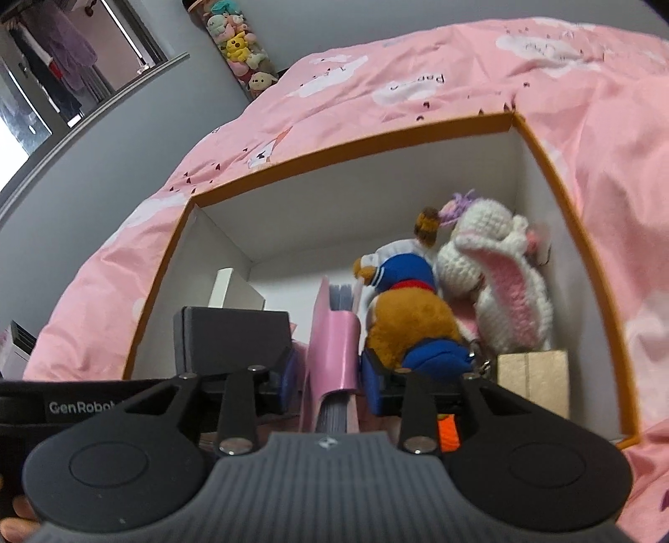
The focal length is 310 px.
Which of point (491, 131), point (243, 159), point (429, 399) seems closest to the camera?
point (429, 399)

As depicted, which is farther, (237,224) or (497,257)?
(237,224)

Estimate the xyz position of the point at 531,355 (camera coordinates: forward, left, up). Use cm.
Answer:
(14.6, -11.3, -4.1)

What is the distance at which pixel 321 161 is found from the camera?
23.2cm

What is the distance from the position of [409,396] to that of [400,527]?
46 millimetres

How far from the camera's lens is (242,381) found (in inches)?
3.46

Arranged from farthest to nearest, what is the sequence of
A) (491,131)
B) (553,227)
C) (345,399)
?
(491,131) → (553,227) → (345,399)

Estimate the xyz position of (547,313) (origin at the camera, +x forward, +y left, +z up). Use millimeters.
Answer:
(138, -117, -17)

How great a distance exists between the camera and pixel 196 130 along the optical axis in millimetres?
1577

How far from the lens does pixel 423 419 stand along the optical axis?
67 mm

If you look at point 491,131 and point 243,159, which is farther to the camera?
point 243,159

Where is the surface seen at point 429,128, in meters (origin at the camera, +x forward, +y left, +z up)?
(0.196, -0.071, 0.110)

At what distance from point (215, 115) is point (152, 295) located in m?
1.90

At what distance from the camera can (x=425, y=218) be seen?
224mm

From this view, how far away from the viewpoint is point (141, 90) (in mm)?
1214

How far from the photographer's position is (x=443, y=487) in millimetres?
42

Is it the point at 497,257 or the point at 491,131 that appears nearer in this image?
the point at 497,257

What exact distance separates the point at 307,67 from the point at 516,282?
3.518ft

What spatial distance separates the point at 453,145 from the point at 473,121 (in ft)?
0.08

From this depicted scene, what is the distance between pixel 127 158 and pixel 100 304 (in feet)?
4.32

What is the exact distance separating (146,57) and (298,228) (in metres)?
2.11

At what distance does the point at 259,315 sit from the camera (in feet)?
0.53

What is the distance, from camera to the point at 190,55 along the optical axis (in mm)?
1441
